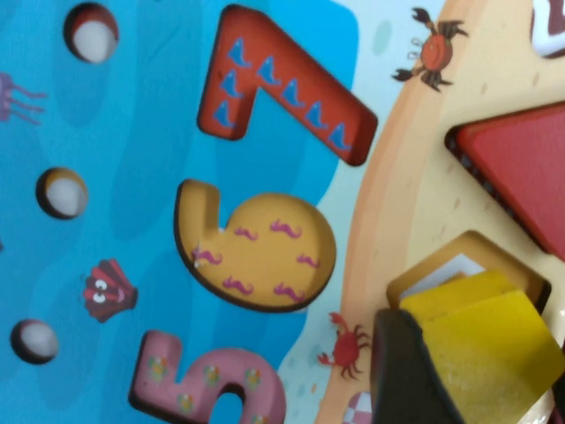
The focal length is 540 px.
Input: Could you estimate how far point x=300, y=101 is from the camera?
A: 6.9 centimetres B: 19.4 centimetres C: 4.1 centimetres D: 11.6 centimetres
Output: D
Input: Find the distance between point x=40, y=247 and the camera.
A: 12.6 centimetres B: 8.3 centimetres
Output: A
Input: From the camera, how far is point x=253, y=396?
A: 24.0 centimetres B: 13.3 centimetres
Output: B
